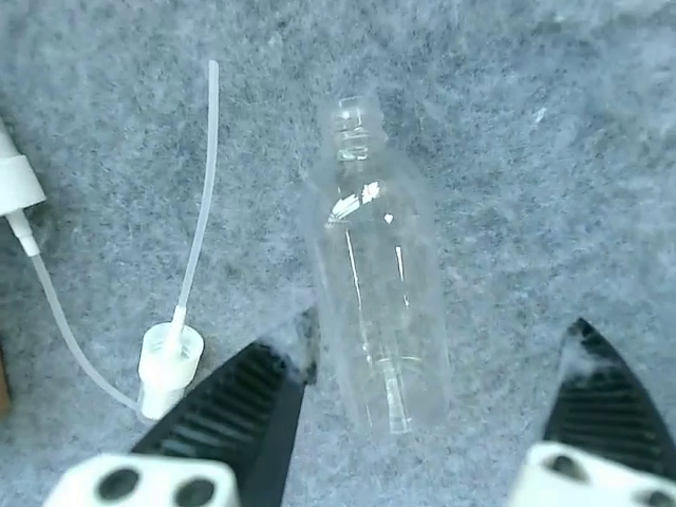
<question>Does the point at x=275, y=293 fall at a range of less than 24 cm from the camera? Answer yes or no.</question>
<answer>Yes.</answer>
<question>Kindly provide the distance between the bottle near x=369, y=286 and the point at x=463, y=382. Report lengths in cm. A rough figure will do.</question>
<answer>~6 cm</answer>
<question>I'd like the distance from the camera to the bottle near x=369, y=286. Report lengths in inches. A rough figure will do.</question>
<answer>Close to 7 in.</answer>
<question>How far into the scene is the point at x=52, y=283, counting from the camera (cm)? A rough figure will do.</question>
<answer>Approximately 19 cm.</answer>
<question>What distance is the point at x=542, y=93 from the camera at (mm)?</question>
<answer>Roughly 152 mm.</answer>
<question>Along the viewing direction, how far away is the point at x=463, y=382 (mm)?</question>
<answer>Roughly 201 mm.</answer>
